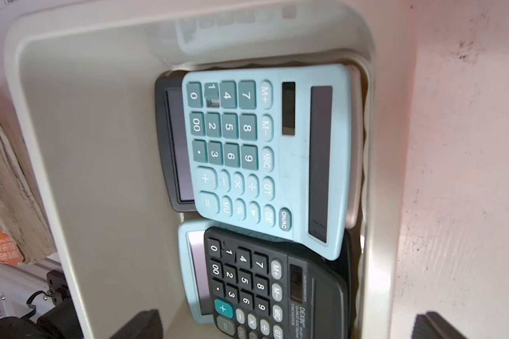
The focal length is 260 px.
Operator: If paint floods the photo upward from the bottom, does the black calculator at (280, 294) stay clear of it longer than the light blue calculator at (267, 118)?
(A) yes
(B) no
Robot: B
Operator: If the image were displayed upside down on a monitor, which of the light blue calculator at (267, 118) or the black calculator at (280, 294) would a viewer see further up the screen?
(A) the light blue calculator
(B) the black calculator
Robot: B
